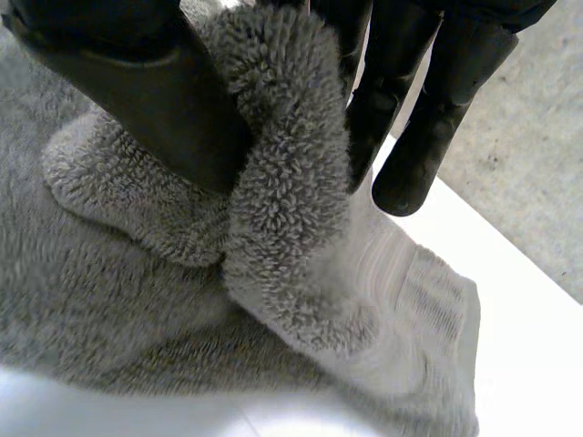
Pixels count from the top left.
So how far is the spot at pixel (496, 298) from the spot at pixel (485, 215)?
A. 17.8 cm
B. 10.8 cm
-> A
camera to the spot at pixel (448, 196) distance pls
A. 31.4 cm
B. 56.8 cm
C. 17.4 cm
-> B
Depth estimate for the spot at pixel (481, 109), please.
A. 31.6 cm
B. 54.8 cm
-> B
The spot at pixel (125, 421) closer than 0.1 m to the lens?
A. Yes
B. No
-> B
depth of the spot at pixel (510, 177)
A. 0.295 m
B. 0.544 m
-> B
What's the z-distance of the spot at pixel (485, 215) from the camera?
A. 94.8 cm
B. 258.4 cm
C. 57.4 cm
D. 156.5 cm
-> C
